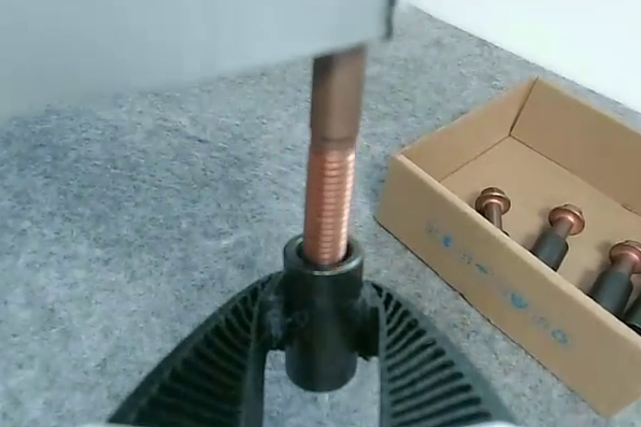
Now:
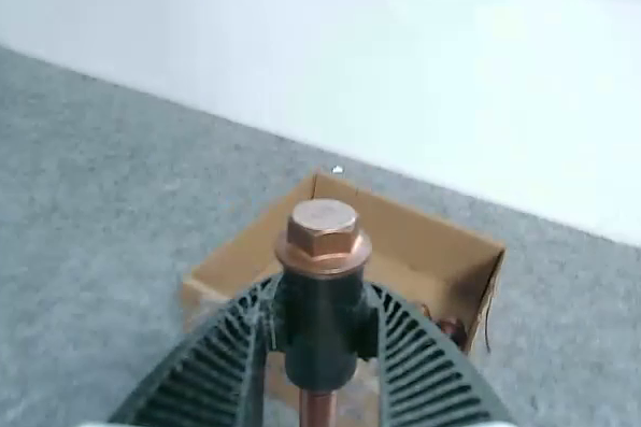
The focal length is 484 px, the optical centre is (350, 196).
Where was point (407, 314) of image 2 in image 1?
on the gripper
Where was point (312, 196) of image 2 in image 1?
[524, 103]
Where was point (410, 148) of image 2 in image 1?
[640, 73]
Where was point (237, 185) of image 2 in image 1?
[434, 81]
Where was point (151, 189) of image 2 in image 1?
hidden
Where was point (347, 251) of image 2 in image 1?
moved
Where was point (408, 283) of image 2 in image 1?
[619, 220]
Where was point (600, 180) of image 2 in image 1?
out of view
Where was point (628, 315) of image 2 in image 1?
out of view
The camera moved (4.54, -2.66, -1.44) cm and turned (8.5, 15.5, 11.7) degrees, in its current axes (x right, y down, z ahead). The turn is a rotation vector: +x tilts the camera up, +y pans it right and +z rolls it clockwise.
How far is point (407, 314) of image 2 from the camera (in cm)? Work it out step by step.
Same point in image 1: it moves with the camera, so can't triangulate
Depth ≈ 10.7 cm
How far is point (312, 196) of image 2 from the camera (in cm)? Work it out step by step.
Same point in image 1: (524, 103)
Lens distortion: small
Corrected for the turn = (524, 103) rotated by (-8.5, -15.5, -11.7) degrees = (371, 161)
Disparity in x = 371 - 312 = 59 px
Pixels from centre = 371 - 350 = 21 px
Depth = (focal length × move right - pixels from centre × move ahead) / disparity = (484 × 4.54 - 21 × (-1.44)) / 59 = (2197.36 - (-30.24)) / 59 = 2227.6 / 59 = 37.8 cm
